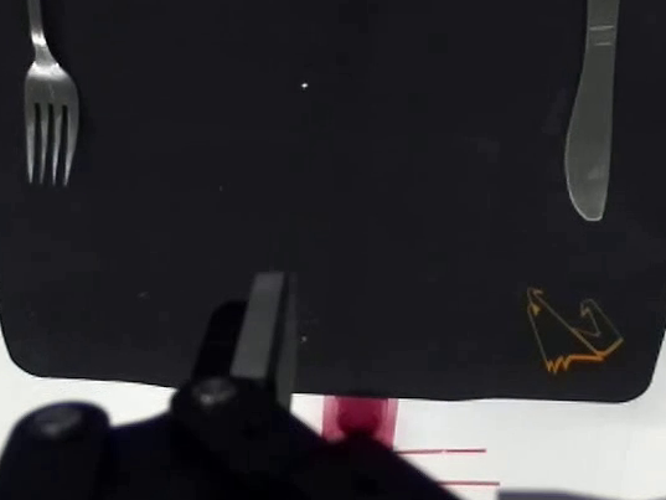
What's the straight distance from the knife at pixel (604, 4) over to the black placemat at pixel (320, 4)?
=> approximately 12.3 centimeters
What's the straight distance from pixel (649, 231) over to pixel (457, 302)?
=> approximately 10.6 centimeters
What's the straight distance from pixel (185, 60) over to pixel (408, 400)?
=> approximately 24.0 centimeters
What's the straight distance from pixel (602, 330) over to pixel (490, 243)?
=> approximately 8.8 centimeters
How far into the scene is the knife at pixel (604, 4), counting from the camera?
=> approximately 38.5 centimeters
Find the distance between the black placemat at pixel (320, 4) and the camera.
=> approximately 39.3 centimeters
